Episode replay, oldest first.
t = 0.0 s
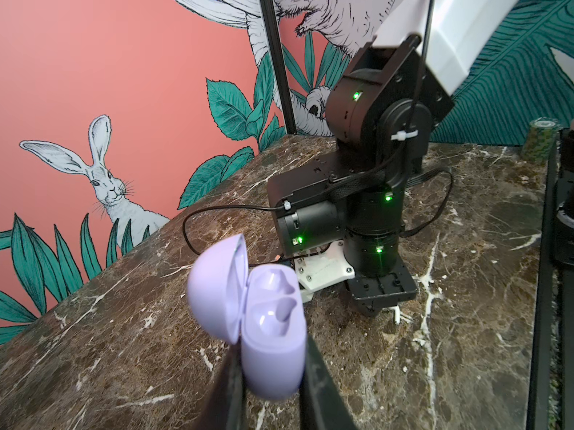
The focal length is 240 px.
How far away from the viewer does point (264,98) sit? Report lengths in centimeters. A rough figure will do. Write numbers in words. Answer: Ninety-one centimetres.
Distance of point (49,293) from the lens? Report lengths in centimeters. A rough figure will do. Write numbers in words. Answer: Fifty-two centimetres.
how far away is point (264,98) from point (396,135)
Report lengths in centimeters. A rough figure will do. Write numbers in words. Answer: Eighty-three centimetres.
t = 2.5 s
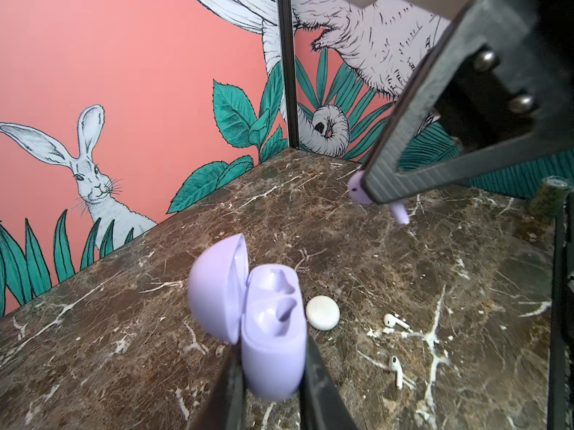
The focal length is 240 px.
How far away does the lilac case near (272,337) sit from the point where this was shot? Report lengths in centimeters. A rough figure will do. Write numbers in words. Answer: Seven centimetres.
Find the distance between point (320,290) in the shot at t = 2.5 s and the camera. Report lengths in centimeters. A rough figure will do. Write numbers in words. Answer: Forty-two centimetres.
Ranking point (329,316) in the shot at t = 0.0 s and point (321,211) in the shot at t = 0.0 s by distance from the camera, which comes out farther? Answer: Point (329,316) in the shot at t = 0.0 s.
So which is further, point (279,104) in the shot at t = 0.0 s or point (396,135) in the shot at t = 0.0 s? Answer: Point (279,104) in the shot at t = 0.0 s.
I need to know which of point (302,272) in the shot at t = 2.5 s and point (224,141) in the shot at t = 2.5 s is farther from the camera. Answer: Point (224,141) in the shot at t = 2.5 s.
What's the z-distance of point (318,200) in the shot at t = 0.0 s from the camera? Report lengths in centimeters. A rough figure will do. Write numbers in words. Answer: Twenty-two centimetres.
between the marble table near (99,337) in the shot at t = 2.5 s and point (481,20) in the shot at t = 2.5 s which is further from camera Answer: The marble table near (99,337) in the shot at t = 2.5 s.
